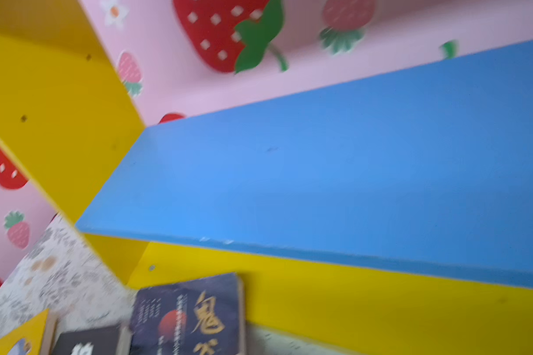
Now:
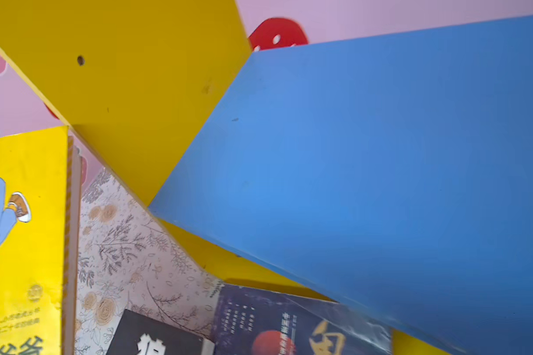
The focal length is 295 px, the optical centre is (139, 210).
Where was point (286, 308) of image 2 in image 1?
[180, 292]
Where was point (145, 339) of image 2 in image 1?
[77, 348]
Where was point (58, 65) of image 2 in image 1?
[8, 120]
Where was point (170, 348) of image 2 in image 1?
[96, 344]
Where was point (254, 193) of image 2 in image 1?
[141, 199]
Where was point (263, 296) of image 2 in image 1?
[166, 289]
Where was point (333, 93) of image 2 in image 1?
[185, 142]
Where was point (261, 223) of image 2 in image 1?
[143, 213]
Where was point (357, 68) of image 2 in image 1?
[197, 128]
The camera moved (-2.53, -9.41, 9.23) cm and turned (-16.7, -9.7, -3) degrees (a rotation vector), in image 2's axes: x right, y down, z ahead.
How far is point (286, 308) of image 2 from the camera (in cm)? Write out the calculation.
Same point in image 1: (180, 292)
Lens distortion: small, but non-square pixels can throw off triangulation
Depth ≈ 27.6 cm
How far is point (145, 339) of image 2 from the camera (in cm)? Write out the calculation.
Same point in image 1: (77, 348)
Lens distortion: small, but non-square pixels can throw off triangulation
Depth ≈ 34.8 cm
